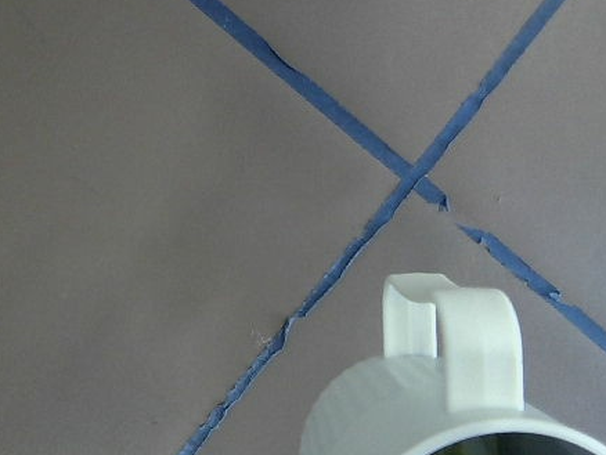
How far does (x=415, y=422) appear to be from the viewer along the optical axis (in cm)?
14.9

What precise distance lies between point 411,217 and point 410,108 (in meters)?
0.062

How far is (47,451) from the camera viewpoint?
0.360 meters

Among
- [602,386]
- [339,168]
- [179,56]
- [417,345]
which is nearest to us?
[417,345]

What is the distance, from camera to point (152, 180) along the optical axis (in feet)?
1.121

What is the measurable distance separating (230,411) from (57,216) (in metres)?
0.149

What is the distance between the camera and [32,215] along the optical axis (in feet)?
1.092

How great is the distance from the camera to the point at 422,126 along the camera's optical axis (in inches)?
14.39

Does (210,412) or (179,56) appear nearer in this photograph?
(179,56)

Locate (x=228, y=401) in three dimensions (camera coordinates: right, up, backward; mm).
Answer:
(-43, -102, -375)

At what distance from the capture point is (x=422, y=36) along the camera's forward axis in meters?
0.355

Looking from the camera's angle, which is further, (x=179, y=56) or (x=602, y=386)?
(x=602, y=386)

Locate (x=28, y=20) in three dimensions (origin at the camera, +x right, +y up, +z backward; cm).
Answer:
(-13.6, 10.3, -31.5)

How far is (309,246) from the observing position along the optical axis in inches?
14.41

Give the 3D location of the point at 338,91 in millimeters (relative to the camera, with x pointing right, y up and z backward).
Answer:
(19, 74, -352)

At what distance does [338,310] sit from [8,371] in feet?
0.613

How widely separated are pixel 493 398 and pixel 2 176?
27.2cm

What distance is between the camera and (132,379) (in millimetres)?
361

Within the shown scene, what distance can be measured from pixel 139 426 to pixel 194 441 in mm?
34

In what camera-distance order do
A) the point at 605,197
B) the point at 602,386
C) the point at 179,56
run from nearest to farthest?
the point at 179,56 → the point at 605,197 → the point at 602,386

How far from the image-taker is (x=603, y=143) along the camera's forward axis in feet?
1.280

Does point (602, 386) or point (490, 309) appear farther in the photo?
point (602, 386)

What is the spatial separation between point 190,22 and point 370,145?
0.117 meters
